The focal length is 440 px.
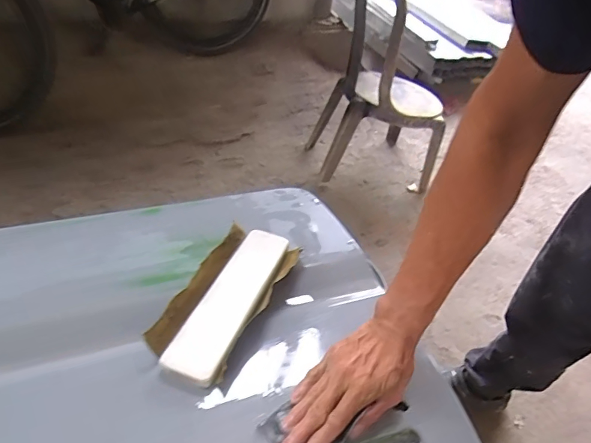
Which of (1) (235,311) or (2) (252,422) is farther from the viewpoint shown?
(1) (235,311)

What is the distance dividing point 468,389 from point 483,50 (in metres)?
2.03

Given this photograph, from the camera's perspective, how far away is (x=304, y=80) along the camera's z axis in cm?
234.5

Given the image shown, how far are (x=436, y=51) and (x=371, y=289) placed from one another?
2.14 metres

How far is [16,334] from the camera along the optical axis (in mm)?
493

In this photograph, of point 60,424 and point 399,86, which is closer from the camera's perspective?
point 60,424

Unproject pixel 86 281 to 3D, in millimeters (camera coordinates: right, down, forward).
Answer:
(-272, 78, 563)

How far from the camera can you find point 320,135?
202.0 cm

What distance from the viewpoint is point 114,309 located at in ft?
1.75

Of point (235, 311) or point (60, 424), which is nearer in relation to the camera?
point (60, 424)

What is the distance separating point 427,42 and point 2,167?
2.10m

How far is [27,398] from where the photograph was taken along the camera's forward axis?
0.44 meters

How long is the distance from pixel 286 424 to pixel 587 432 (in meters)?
1.04

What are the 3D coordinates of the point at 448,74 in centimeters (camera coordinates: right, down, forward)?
(83.8, -80.3, 247.5)

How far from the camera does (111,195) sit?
5.206ft

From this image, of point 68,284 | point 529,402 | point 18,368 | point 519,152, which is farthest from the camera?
point 529,402

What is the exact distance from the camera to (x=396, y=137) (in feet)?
6.83

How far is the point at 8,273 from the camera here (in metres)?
0.56

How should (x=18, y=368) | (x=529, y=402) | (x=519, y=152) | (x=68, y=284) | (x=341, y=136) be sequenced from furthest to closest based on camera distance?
(x=341, y=136), (x=529, y=402), (x=68, y=284), (x=18, y=368), (x=519, y=152)

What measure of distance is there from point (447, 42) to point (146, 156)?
5.596 feet

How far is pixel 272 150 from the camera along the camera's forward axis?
1965 millimetres

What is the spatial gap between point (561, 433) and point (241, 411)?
1.01m

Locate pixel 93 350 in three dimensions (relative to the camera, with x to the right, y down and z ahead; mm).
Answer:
(-235, 151, 500)
